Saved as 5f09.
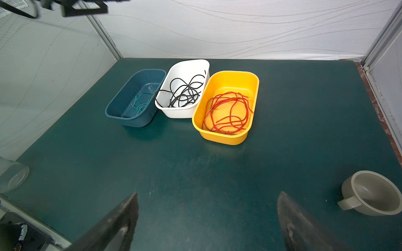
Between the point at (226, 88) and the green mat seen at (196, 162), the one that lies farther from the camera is the point at (226, 88).
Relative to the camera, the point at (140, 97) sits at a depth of 596 mm.
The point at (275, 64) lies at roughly 566 mm from the camera.
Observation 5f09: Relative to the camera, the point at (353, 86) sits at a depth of 437 mm.
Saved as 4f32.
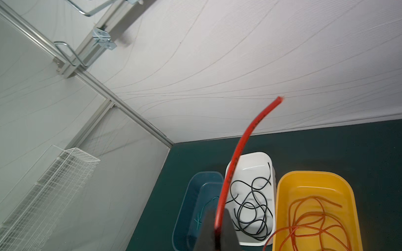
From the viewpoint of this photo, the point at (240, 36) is 400 mm away.
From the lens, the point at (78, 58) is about 582 mm away.
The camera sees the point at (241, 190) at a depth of 560 mm.
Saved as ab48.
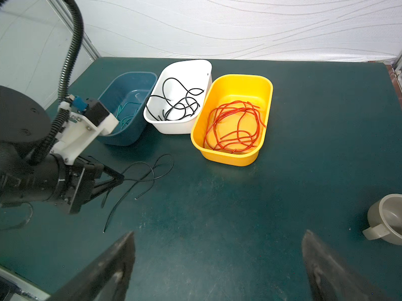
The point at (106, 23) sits 707 mm from the camera.
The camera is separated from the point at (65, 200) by 246 mm.
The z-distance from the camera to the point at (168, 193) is 399 mm.
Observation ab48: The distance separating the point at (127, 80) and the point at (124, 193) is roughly 371 mm.
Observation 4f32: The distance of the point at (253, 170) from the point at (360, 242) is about 313 mm.
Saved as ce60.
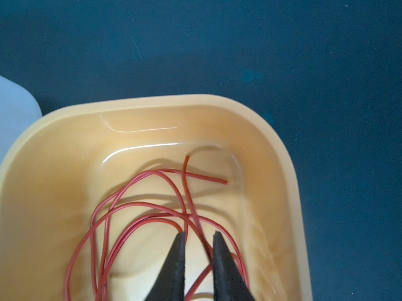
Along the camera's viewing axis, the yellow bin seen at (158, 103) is 88 mm out.
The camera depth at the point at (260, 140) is 93 mm.
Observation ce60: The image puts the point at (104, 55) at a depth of 163 mm.
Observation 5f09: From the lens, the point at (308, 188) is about 308 mm away.
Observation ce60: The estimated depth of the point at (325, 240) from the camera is 142 mm.
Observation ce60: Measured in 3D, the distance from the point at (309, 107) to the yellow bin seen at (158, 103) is 135 mm.
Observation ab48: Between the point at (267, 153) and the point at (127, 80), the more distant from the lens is the point at (127, 80).
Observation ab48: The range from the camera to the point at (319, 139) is 370 mm.
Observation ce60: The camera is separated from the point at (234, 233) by 142 mm.
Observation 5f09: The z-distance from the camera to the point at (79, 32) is 678 mm.
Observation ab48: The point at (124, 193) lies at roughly 427 mm from the camera.
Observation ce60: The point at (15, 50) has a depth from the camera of 167 mm.
